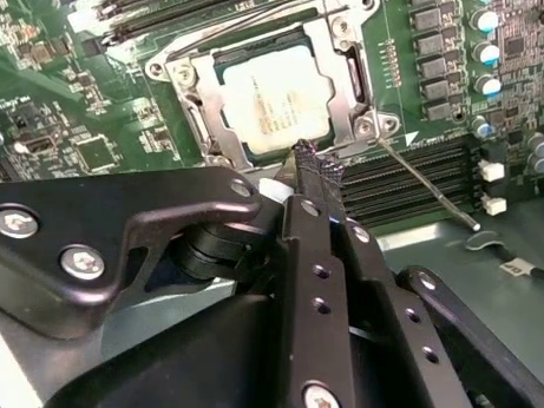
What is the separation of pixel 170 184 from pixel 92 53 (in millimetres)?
123

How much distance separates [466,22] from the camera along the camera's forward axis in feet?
0.640

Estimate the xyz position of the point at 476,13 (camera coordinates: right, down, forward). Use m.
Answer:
(0.083, -0.078, 0.191)

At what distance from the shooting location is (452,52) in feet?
0.660

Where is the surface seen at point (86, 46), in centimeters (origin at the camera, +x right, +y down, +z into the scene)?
(-7.2, -6.1, 18.2)

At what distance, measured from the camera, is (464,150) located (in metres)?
0.223

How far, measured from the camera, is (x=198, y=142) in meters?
0.219

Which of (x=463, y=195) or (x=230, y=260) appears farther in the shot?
(x=463, y=195)

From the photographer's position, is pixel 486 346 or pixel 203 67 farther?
pixel 203 67

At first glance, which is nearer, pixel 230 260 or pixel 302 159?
pixel 230 260

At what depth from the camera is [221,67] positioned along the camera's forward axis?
0.198 metres

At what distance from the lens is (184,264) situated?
0.106 metres

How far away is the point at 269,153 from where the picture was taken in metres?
0.220

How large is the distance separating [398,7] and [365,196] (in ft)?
0.295

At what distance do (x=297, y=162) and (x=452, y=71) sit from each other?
102 millimetres

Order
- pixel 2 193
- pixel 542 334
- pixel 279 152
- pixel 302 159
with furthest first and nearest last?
pixel 279 152
pixel 542 334
pixel 302 159
pixel 2 193

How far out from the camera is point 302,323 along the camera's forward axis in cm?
7.5

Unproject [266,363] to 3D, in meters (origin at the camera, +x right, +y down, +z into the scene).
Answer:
(-0.001, 0.024, 0.071)

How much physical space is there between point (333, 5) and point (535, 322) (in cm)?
15.2

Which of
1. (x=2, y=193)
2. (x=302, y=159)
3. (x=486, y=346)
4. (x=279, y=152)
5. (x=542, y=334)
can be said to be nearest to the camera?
(x=2, y=193)

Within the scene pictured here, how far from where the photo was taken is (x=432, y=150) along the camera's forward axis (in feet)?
0.734

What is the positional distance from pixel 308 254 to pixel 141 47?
144 millimetres

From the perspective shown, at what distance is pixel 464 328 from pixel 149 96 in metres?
0.165
